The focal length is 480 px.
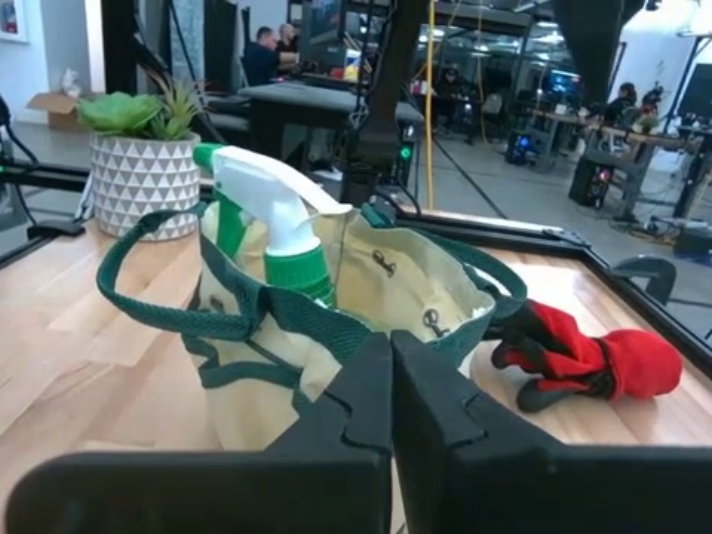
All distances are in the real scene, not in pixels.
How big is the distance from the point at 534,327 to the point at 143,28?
66.1 centimetres

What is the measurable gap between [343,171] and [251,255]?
50.3 centimetres

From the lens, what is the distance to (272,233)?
230 millimetres

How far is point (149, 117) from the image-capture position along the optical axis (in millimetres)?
565

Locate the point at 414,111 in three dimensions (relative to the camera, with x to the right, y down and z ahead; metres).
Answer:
(0.154, -0.410, 1.275)

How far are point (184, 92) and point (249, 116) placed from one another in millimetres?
578

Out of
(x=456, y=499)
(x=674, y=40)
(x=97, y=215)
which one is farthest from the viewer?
(x=674, y=40)

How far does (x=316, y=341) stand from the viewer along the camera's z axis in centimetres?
19.1

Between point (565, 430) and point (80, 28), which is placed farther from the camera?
point (80, 28)

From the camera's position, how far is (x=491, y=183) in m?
5.730

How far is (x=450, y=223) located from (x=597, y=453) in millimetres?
792

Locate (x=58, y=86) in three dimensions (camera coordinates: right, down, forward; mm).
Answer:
(-3349, -2031, 5279)

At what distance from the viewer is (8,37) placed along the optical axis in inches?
192.95

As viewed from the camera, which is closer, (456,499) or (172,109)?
(456,499)

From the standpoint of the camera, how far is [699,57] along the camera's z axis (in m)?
4.531

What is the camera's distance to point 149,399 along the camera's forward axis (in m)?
0.334

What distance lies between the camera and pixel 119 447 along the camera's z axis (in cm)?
29.2

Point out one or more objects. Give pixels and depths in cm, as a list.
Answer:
- green spray bottle [276,223]: 22.6 cm
